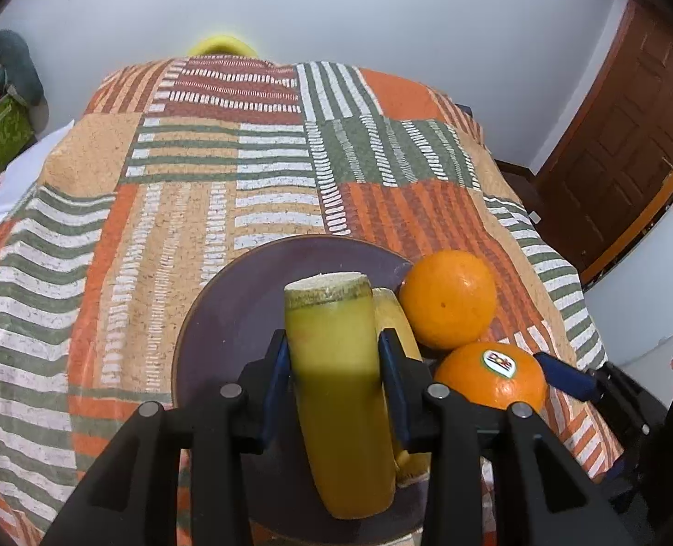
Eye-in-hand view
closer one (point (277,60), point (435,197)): Point (435,197).
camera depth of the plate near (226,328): 145 mm.
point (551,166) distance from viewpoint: 1482 mm.
